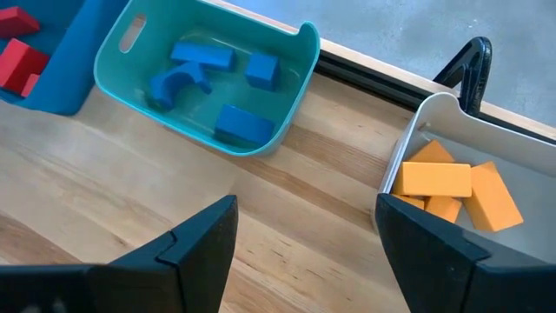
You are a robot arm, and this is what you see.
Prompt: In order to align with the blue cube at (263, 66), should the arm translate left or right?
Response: Hmm, left.

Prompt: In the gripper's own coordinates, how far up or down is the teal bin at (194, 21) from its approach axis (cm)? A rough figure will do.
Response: The TCP, moving up or down in gripper coordinates to center on the teal bin at (194, 21), needs to go 9 cm up.

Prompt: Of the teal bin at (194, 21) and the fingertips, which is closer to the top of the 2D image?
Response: The teal bin at (194, 21) is nearer the top of the 2D image than the fingertips.

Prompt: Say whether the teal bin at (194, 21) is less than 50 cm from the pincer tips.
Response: yes

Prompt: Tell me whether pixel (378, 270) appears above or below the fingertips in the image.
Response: In the image, pixel (378, 270) is below the fingertips.

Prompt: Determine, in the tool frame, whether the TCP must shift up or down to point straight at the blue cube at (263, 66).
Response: For pointing at the blue cube at (263, 66), the required vertical shift in the gripper's own frame is up.

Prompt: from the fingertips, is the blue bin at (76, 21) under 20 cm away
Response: no

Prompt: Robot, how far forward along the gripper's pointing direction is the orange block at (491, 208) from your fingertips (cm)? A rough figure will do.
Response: 13 cm along the approach axis.

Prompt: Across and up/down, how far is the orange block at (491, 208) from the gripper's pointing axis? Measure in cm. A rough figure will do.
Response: Move the gripper 18 cm right and 8 cm down.

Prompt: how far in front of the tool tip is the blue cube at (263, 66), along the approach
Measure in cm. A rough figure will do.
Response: 23 cm more.

